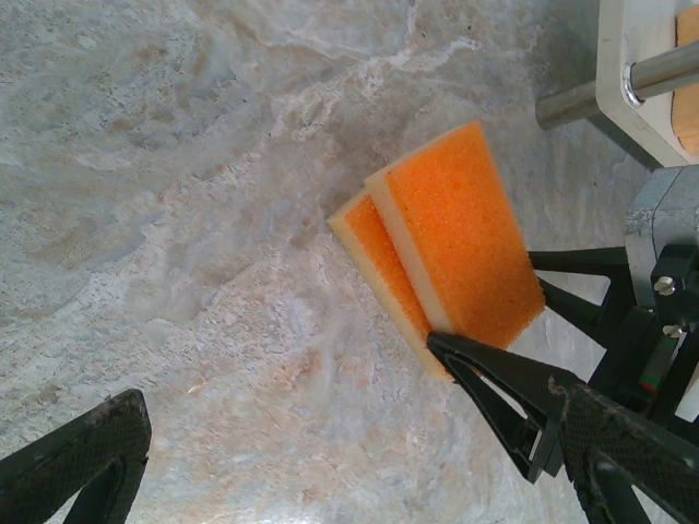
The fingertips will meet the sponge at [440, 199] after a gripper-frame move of 4.2 centimetres right, 0.6 centimetres up and 12.7 centimetres forward.
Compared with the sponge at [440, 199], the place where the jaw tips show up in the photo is lower.
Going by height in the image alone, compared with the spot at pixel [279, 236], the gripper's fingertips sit lower.
